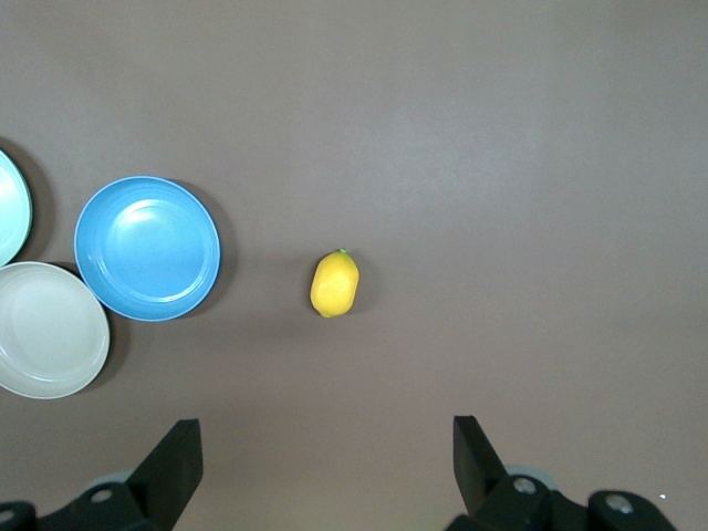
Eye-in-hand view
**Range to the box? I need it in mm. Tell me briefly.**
I can't tell, because I don't see any box.

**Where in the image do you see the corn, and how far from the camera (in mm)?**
I can't see the corn here.

